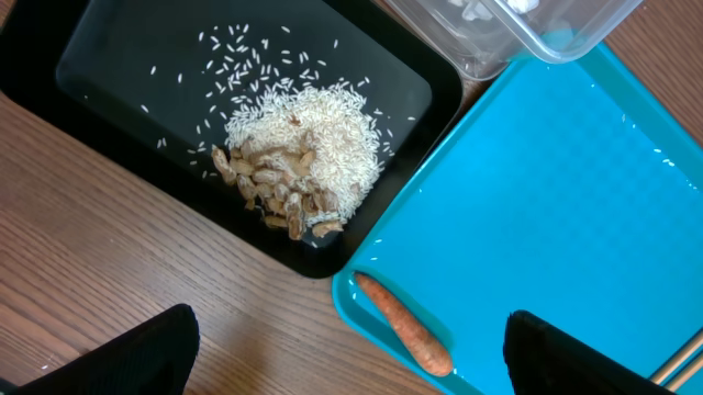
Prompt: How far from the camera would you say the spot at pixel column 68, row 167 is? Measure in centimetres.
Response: I'd estimate 28.0 centimetres.

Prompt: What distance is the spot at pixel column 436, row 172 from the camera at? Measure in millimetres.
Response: 298 millimetres, roughly.

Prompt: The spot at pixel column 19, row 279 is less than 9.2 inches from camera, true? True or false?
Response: false

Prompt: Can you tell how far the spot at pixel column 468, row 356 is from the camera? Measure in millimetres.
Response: Roughly 342 millimetres.

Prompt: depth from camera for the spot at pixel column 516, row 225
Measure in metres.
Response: 0.314 metres or so.

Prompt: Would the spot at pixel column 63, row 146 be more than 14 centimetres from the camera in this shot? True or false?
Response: true

